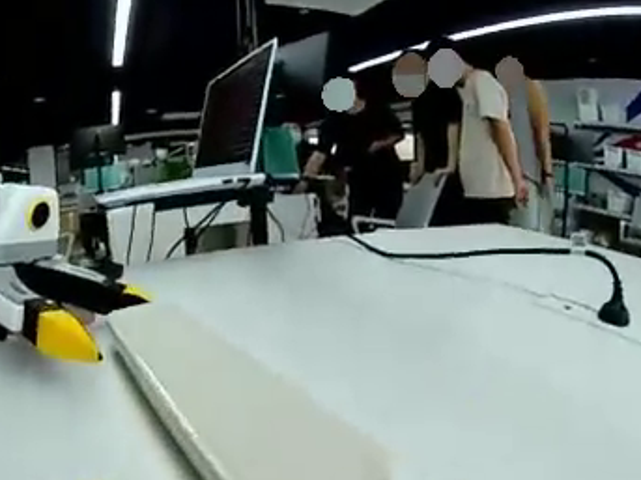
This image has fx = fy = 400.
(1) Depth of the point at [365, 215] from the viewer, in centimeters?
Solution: Around 263.3 cm.
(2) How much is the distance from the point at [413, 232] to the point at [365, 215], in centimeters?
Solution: Around 180.7 cm.
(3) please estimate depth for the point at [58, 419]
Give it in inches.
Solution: Around 6.6 in.
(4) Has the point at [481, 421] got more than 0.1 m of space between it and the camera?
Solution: Yes.
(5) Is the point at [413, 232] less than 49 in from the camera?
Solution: Yes.
